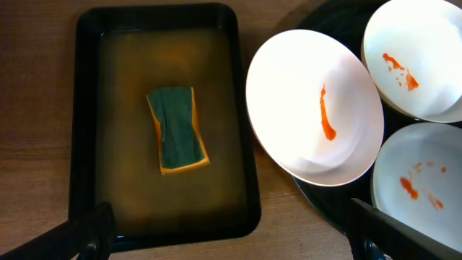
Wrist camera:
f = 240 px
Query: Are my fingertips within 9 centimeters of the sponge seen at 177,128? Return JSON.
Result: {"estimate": false}
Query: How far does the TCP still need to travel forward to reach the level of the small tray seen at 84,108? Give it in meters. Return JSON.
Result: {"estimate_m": 0.179}
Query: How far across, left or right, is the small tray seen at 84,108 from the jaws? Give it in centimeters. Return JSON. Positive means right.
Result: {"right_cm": -16.9}
